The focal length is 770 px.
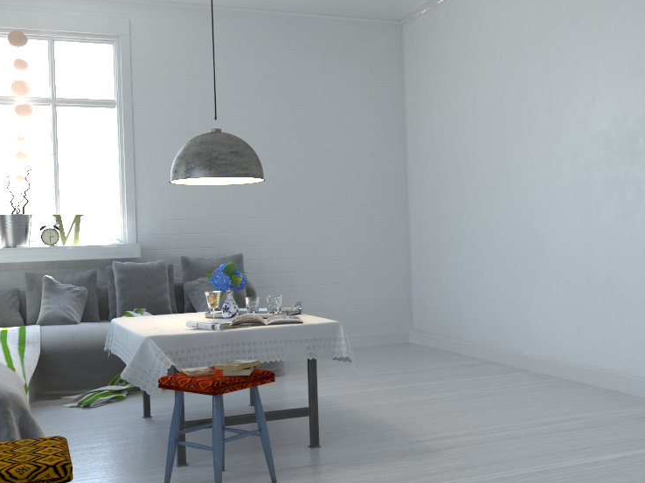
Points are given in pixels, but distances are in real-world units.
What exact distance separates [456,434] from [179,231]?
423cm

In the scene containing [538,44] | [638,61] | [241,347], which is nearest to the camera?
[241,347]

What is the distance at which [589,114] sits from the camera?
19.5 feet

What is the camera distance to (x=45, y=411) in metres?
5.75

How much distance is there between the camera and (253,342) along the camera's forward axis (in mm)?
4287

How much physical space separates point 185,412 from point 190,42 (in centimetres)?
414

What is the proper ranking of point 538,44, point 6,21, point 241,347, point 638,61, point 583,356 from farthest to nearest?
point 6,21 → point 538,44 → point 583,356 → point 638,61 → point 241,347

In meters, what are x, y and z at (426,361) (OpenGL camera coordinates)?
(1.01, -1.15, -7.45)

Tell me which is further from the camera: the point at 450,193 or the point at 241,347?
the point at 450,193

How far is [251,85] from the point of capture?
826cm

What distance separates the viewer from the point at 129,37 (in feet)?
25.7

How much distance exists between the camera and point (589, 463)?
3956 mm

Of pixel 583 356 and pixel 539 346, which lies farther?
pixel 539 346

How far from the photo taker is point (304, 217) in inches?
333

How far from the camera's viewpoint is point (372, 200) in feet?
28.7

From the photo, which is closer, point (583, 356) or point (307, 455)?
point (307, 455)

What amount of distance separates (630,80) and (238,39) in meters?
4.22

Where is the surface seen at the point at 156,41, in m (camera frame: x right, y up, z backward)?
(-1.68, 2.03, -7.92)

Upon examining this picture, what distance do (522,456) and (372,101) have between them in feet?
17.7

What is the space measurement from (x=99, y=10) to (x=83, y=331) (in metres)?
3.29

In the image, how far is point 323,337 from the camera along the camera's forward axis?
14.7 ft

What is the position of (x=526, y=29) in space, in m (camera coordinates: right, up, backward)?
(1.77, 1.84, -6.67)

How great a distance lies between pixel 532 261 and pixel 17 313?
456 cm
